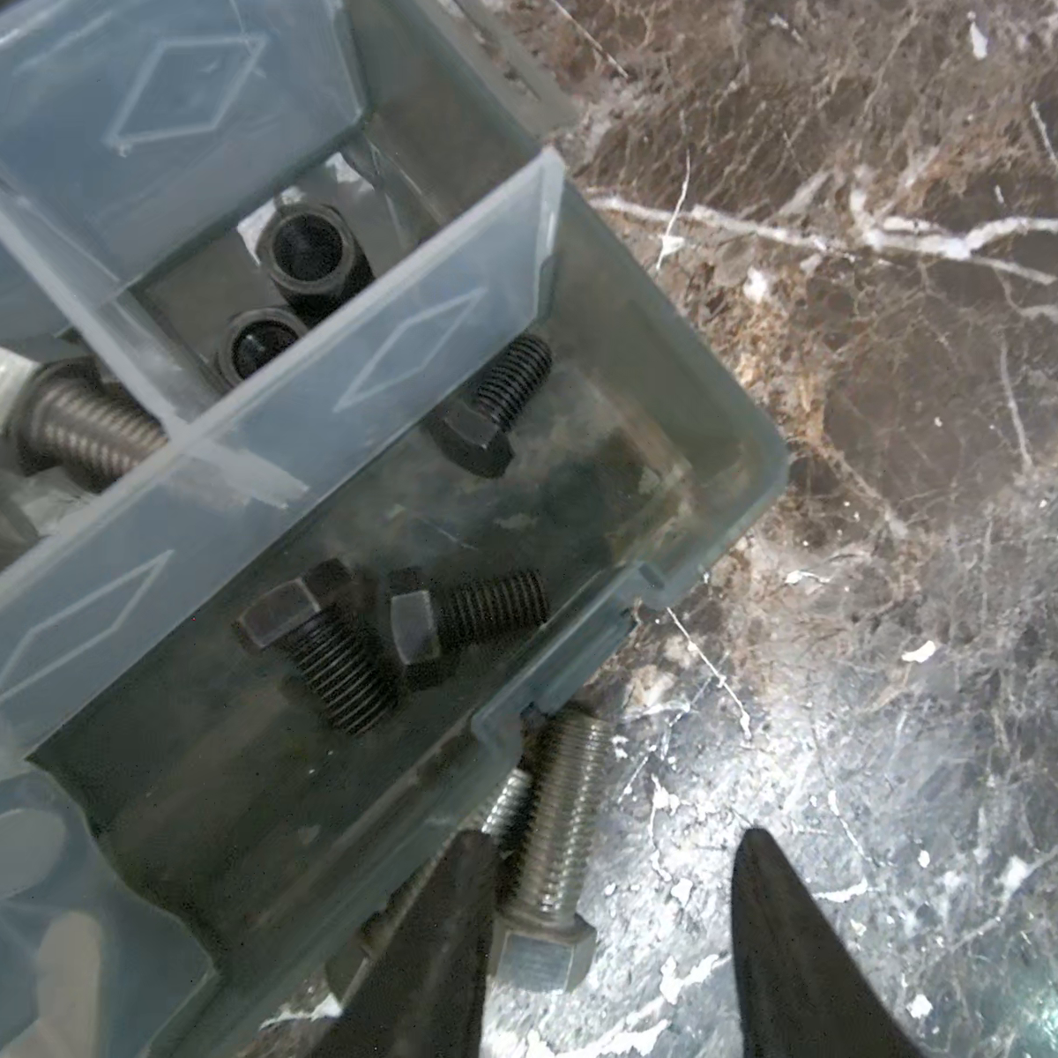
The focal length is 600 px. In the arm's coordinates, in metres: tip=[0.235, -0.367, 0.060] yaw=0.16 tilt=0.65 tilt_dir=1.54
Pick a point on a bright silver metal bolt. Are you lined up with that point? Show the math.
Bright silver metal bolt: at (551, 860)
Where the gripper would land if it went straight down: (583, 802)
Gap right in the image ≈ -0.007 m
Gap up in the image ≈ -0.011 m
Image right, in the arm's axes = (cos(yaw), sin(yaw)) = (cos(0.16), sin(0.16)) = (0.987, 0.159)
Image up, in the arm's axes = (-sin(yaw), cos(yaw)) = (-0.159, 0.987)
Move = gap right * image right + gap up * image up = -0.007 * (0.987, 0.159) + (-0.011) * (-0.159, 0.987) = (-0.005, -0.012) m
Goal = tip + move = (0.235, -0.367) + (-0.005, -0.012) = (0.230, -0.379) m
Length of the move = sqrt((-0.005)^2 + (-0.012)^2) = 0.013 m
Lined up (within 0.02 m)? 0.013 < 0.02, so yes
